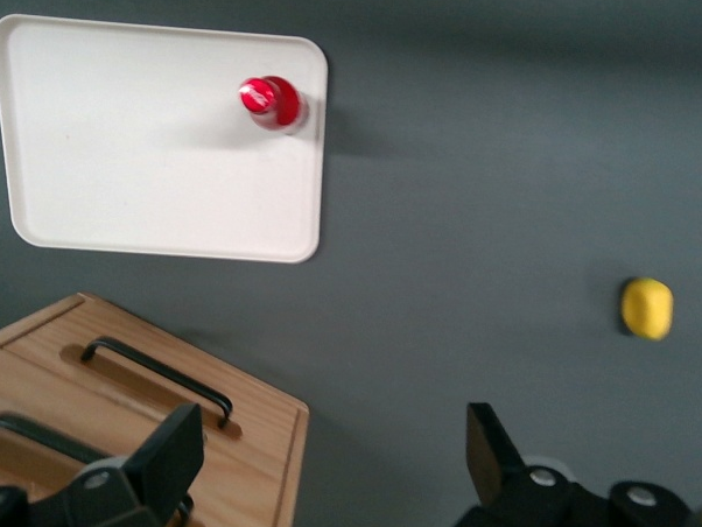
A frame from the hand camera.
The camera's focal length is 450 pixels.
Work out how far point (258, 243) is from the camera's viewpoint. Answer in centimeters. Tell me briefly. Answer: From where the picture was taken, point (258, 243) is about 57.5cm away.
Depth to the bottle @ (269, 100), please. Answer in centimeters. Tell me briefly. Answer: The camera sees the bottle @ (269, 100) at a depth of 36.3cm.
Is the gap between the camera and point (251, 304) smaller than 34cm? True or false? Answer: false
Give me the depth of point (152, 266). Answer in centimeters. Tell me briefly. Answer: The depth of point (152, 266) is 58.3cm.
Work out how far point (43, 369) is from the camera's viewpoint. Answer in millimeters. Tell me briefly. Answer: The camera is separated from point (43, 369) by 438mm.
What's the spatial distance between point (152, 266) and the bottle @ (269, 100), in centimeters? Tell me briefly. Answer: The distance from point (152, 266) to the bottle @ (269, 100) is 32.1cm.
